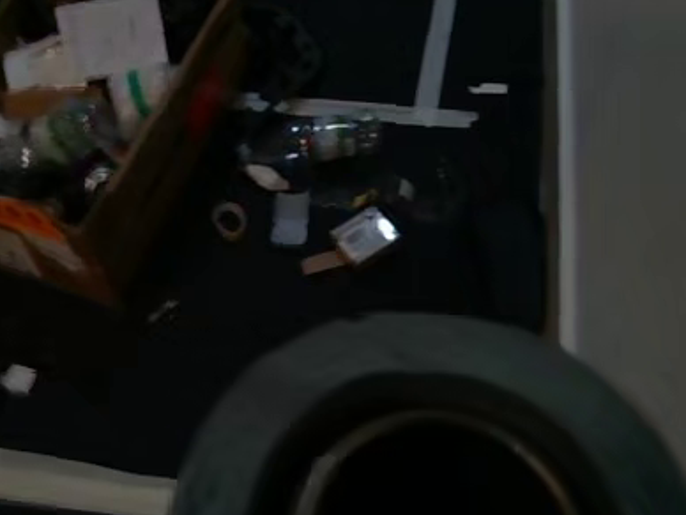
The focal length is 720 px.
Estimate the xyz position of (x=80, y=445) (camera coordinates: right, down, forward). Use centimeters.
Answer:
(-27.4, 19.6, 72.0)

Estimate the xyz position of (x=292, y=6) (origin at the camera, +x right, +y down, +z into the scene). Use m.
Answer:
(-0.074, -0.359, 1.036)

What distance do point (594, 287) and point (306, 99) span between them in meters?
0.446

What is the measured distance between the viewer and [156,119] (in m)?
0.734

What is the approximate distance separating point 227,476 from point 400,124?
841 mm

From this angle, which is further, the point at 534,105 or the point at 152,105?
the point at 534,105

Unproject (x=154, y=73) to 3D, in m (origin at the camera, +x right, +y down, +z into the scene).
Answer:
(-0.214, -0.207, 0.801)

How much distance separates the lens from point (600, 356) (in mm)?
643

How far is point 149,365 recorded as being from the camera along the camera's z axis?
2.505 ft

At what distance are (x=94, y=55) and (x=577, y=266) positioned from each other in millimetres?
575

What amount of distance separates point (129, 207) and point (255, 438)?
2.191 feet

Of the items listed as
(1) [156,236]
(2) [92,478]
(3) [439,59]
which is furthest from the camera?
(3) [439,59]

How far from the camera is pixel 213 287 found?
809 mm

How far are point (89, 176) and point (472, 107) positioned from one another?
1.585ft

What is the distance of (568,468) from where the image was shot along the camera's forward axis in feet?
0.363

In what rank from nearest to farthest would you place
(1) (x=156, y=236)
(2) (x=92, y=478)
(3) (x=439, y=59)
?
(2) (x=92, y=478)
(1) (x=156, y=236)
(3) (x=439, y=59)

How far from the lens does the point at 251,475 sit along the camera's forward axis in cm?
10.9

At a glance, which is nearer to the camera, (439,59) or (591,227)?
(591,227)

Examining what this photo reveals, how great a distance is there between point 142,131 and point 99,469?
34.8 cm

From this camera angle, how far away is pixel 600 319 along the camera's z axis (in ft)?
2.178

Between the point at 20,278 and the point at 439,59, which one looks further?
the point at 439,59

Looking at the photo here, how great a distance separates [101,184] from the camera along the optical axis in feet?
2.486

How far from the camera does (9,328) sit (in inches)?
30.96
